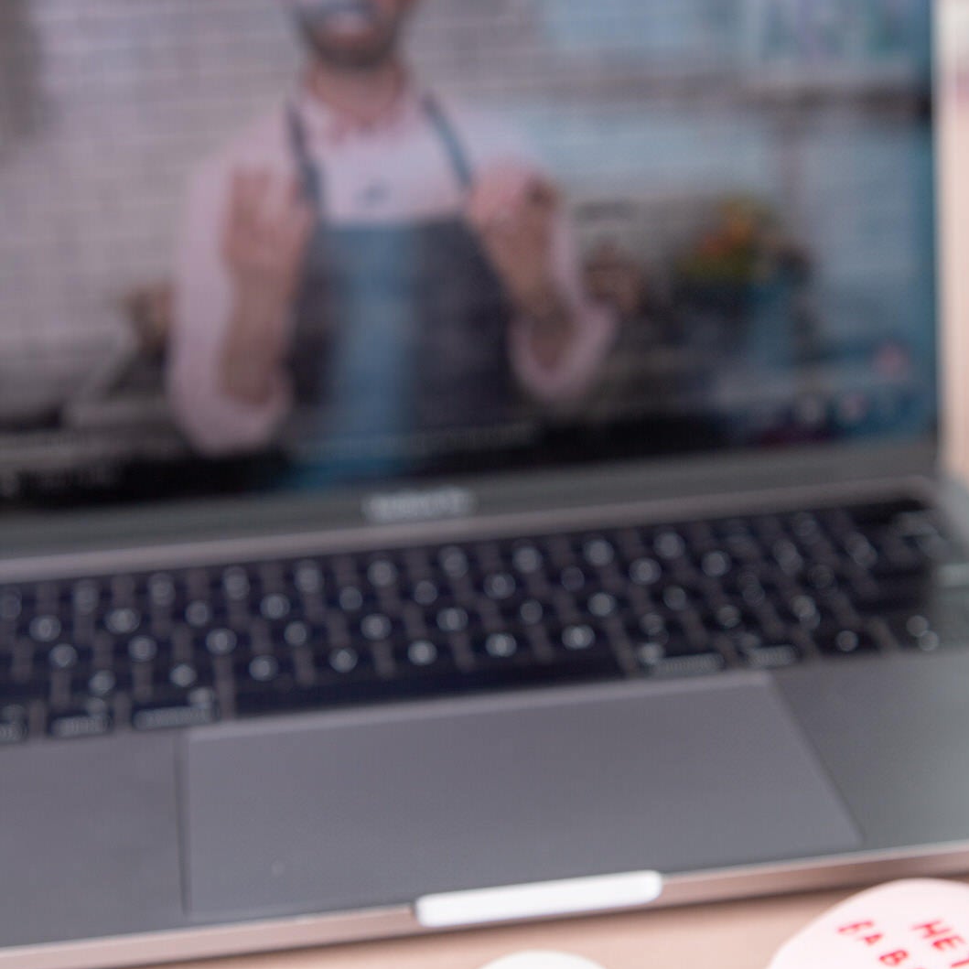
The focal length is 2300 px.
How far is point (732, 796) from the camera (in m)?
0.470
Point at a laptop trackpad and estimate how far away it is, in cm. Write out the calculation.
Position in the image: (500, 793)
Edges: (188, 823), (820, 769)
Size in pixels = sqrt((820 - 188)**2 + (823 - 769)**2) = 634 px
Real size ~ 13.0 cm
Depth = focal length * real size / size in pixels = 2300 * 13.0 / 634 = 47.2 cm
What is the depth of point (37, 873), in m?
0.452
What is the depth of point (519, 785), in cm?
47.7
